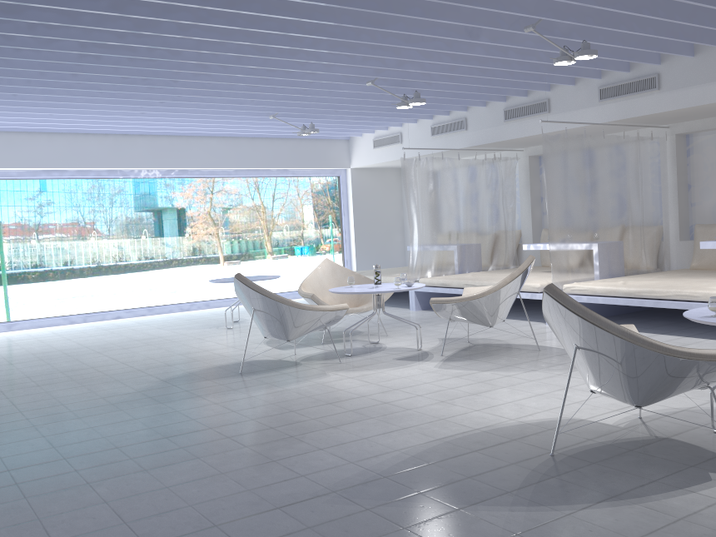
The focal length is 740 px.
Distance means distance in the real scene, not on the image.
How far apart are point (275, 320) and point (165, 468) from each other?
7.40ft

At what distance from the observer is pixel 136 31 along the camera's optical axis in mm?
4995

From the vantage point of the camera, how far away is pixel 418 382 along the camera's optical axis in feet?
16.1

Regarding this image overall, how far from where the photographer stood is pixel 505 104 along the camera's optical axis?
28.9 feet

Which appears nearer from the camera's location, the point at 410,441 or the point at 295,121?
the point at 410,441

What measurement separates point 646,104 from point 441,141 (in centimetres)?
316

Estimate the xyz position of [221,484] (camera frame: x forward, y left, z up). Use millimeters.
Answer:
(3139, 572, -910)

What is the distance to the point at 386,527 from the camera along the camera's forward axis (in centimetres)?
259

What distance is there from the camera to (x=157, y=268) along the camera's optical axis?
39.1 feet

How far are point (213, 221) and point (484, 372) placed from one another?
8.16 metres

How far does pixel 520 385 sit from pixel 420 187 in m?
4.73

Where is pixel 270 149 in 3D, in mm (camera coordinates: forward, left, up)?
(10992, 1307, 1774)

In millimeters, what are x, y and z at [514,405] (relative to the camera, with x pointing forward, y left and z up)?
(4169, -887, -771)

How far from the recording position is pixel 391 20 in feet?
17.4

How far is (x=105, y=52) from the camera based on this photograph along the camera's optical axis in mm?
5569

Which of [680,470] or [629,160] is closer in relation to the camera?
[680,470]

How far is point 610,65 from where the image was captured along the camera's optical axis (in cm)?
715

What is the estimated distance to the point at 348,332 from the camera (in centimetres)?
744

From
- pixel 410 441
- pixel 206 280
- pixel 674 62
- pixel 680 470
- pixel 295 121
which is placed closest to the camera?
pixel 680 470

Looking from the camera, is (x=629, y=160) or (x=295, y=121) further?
(x=295, y=121)

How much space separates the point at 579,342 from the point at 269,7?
9.74ft

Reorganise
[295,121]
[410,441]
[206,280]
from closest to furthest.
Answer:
1. [410,441]
2. [295,121]
3. [206,280]

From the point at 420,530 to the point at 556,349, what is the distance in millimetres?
3560
